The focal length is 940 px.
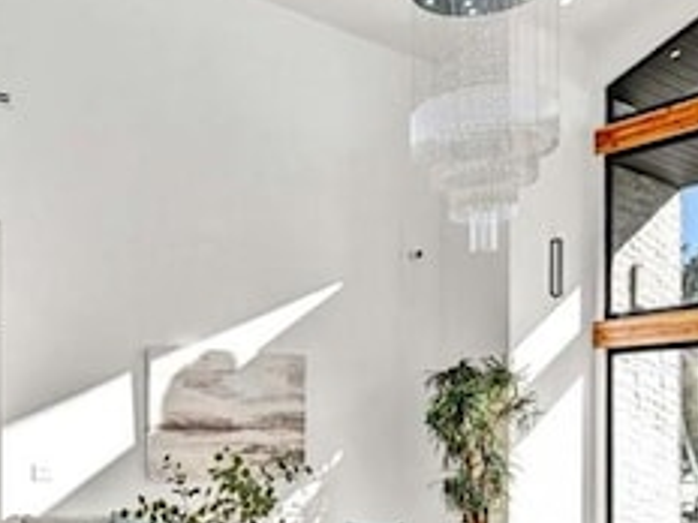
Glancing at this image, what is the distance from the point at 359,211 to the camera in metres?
9.10

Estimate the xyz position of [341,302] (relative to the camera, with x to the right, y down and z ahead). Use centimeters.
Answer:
(-11, 39, 880)

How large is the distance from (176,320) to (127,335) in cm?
49

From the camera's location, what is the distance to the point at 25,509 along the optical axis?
241 inches

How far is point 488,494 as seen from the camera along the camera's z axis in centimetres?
850

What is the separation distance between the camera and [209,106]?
7.97m

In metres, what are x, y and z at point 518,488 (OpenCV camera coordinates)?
(1.51, 2.10, 8.94)

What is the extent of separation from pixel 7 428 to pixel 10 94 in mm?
2346

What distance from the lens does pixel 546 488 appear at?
9.23 metres

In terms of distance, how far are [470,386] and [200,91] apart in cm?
343

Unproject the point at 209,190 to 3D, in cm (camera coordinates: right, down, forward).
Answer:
(-117, -57, 783)

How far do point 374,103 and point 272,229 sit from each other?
6.19 ft

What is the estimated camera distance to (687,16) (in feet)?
33.0

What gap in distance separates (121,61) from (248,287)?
207 centimetres

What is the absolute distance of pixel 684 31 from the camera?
1014 centimetres

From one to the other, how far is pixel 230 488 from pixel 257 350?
357 cm

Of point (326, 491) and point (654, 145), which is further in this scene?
point (654, 145)

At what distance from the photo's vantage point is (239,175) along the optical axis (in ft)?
26.6

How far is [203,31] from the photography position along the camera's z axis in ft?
26.3
